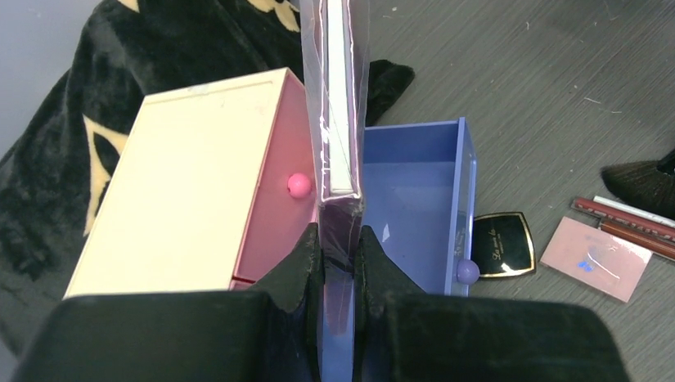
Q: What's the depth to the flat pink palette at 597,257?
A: 31.9cm
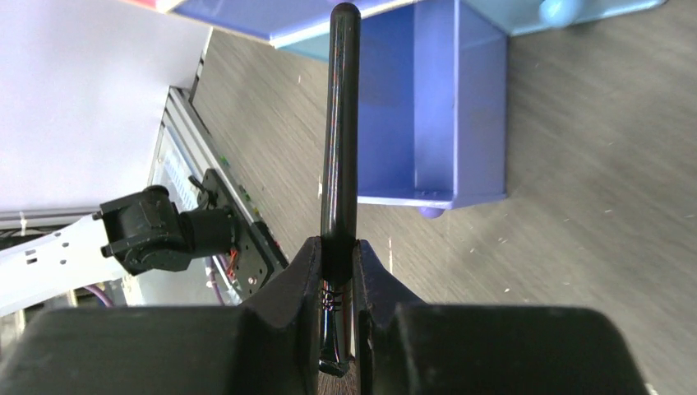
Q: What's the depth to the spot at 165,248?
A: 38.4cm
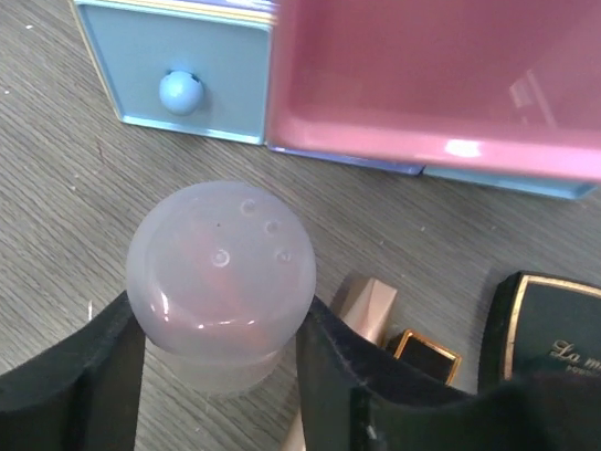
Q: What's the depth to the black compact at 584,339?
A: 20.2cm
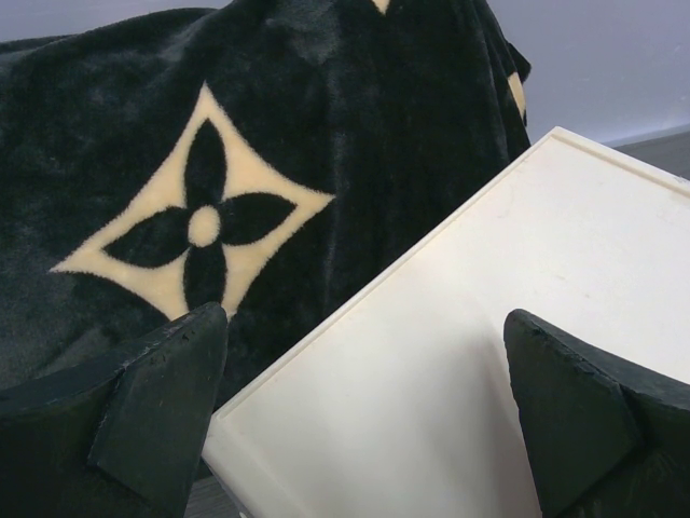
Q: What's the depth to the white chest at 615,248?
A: 18.3cm
